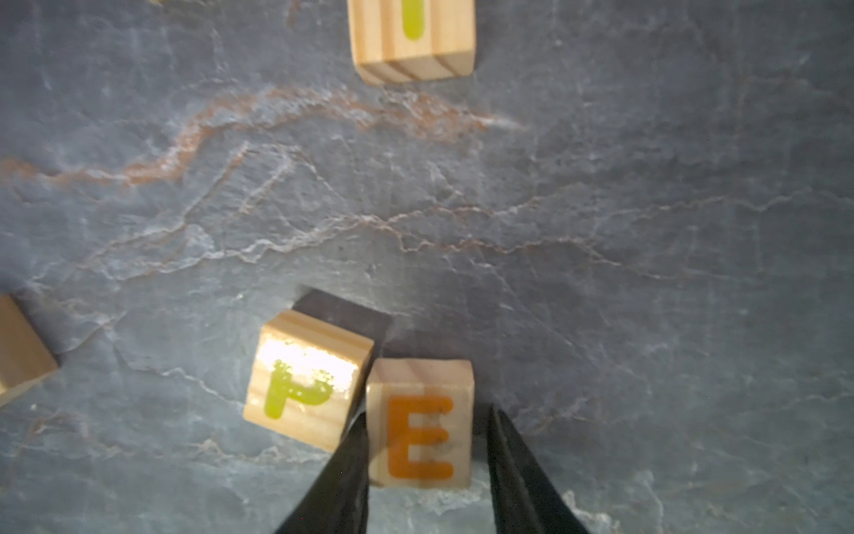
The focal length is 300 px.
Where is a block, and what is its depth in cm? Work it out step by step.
Position in the image: (312, 357)
Endpoints: (254, 359), (356, 397)
Size in the image = √((356 - 254)² + (397 - 359)²) = 109 px
Real size ≈ 3.0 cm
Distance = focal length × real size / size in the image = 300 × 3.0 / 109 = 8.3 cm
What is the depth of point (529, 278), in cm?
8.9
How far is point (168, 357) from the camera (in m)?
0.102
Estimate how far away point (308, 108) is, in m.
0.086
